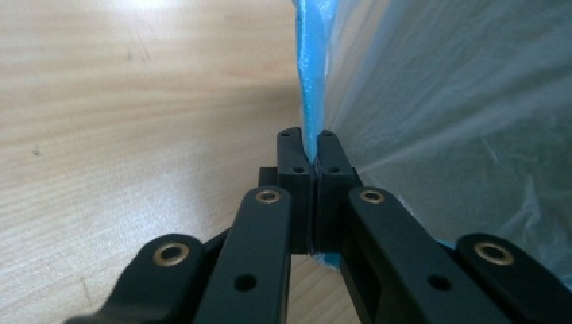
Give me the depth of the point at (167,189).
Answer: 158 mm, roughly.
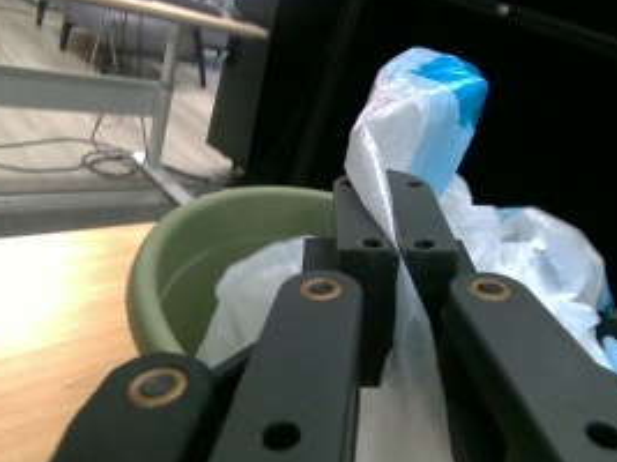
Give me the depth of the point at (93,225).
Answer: 1764 mm, roughly.
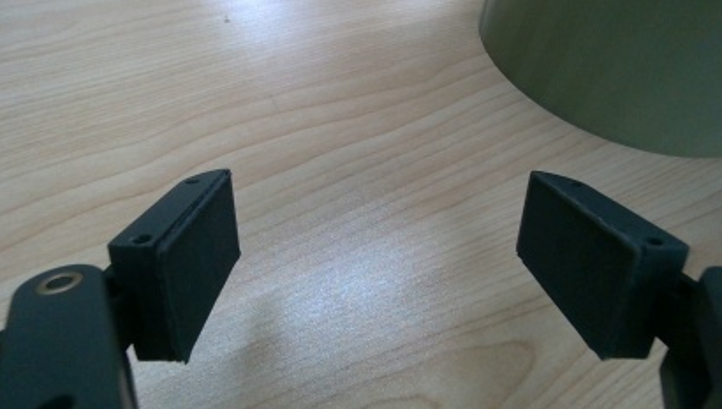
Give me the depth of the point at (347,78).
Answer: 186 mm, roughly.
